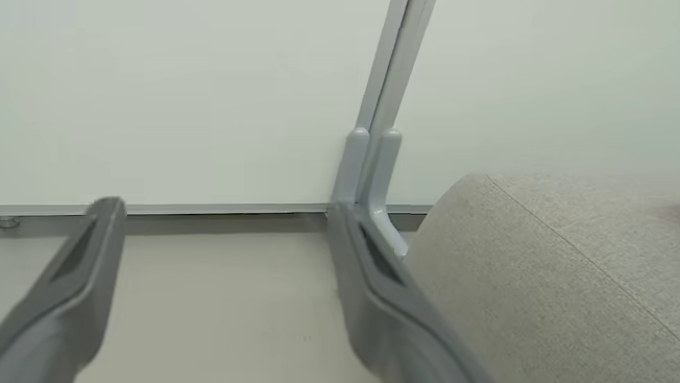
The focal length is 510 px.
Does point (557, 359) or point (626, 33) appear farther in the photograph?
point (626, 33)

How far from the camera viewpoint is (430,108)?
96.6 cm

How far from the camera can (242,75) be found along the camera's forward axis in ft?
2.572

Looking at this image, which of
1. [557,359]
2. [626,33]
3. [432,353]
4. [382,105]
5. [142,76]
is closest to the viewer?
[432,353]

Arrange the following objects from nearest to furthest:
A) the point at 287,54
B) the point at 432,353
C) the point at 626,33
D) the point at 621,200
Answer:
the point at 432,353 < the point at 621,200 < the point at 287,54 < the point at 626,33

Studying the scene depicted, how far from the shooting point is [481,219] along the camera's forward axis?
2.014 feet

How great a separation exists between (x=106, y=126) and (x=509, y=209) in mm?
553

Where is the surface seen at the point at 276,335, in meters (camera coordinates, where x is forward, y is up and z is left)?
(0.769, -0.215, 0.093)

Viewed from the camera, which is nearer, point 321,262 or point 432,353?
point 432,353

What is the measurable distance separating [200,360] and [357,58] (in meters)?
0.526

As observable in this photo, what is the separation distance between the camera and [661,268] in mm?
503

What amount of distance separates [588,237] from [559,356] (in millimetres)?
116

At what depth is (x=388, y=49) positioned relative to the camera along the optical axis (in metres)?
0.873

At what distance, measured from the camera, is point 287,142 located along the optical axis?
0.882 m

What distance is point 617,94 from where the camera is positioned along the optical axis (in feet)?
3.717

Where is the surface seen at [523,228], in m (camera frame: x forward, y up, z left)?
(0.575, -0.037, -0.179)

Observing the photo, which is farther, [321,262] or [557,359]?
[321,262]

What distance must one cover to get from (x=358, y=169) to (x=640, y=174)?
0.419m

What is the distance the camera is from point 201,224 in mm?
949

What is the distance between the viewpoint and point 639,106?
1179 millimetres

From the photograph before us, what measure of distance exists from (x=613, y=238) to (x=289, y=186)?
0.520m

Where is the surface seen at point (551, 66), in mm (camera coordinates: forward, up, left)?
(1024, 225, -368)

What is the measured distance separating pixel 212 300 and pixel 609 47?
847 mm
